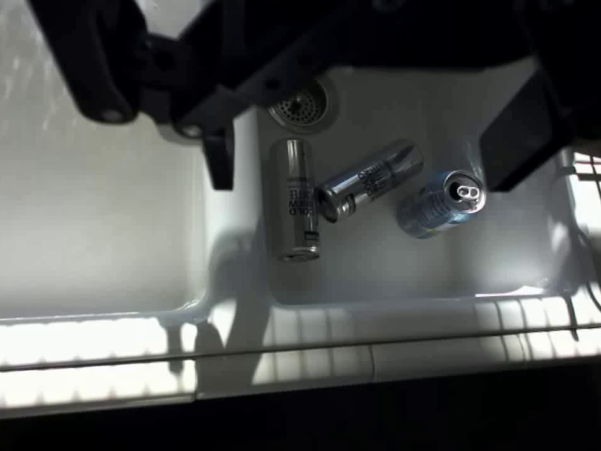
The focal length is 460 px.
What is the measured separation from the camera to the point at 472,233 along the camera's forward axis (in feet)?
1.167

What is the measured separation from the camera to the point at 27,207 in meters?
0.268

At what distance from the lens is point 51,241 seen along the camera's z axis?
267mm

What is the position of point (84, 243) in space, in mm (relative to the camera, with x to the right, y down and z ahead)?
(-132, 11, 272)

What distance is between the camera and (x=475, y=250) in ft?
1.160

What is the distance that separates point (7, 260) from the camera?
0.258m

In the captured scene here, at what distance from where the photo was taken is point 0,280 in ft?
0.835

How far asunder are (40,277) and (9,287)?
0.017 m

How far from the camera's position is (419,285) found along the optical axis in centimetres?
33.5

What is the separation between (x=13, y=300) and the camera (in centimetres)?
25.4

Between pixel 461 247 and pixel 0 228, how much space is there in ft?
1.020

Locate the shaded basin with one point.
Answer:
(379, 270)

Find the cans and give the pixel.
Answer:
(298, 203)

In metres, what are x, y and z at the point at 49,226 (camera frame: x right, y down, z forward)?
(-0.152, 0.001, 0.269)
